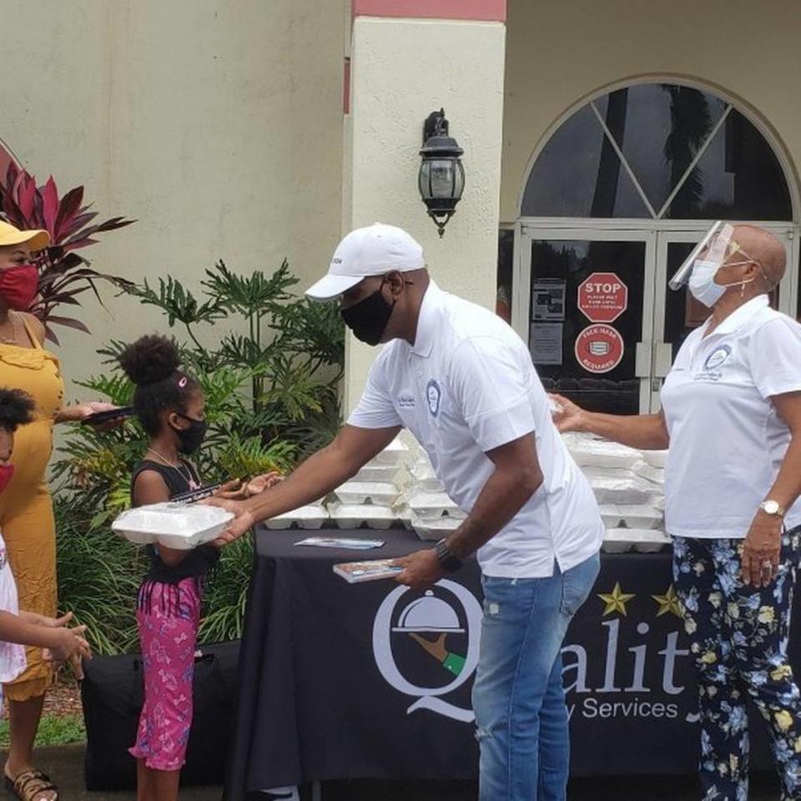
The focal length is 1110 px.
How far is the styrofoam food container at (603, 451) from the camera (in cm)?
398.0
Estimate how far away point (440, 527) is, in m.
3.73
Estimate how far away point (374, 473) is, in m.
4.18
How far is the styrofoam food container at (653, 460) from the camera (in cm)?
412.1
